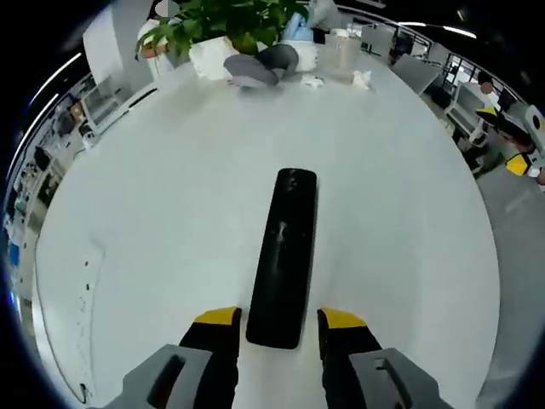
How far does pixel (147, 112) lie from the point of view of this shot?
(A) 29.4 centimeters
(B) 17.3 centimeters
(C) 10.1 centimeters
A
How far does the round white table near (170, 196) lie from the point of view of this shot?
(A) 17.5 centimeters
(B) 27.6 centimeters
A
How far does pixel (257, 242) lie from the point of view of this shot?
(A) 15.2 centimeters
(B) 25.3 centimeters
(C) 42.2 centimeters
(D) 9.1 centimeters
A
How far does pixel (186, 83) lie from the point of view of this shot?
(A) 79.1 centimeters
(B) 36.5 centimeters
B
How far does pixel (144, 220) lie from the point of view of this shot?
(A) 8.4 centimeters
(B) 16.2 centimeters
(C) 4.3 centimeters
B
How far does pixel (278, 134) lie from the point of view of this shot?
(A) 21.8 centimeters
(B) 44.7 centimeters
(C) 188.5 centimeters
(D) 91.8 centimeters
A
